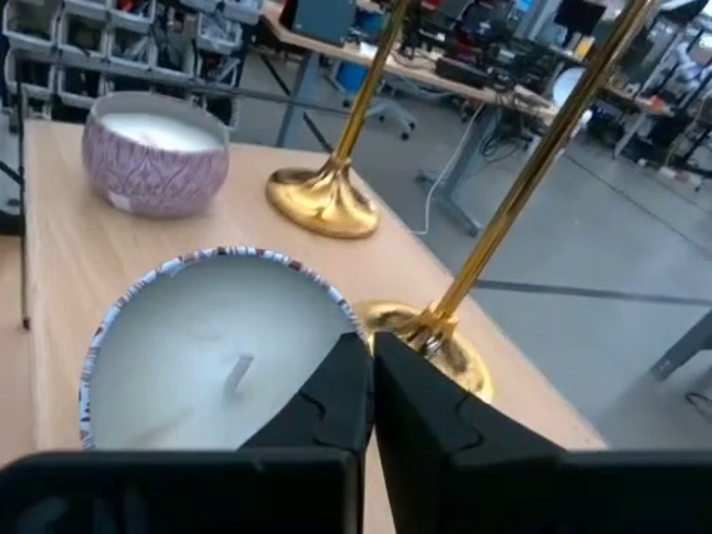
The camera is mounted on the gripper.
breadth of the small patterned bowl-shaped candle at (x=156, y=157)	6 cm
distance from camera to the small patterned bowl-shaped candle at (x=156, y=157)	19 cm
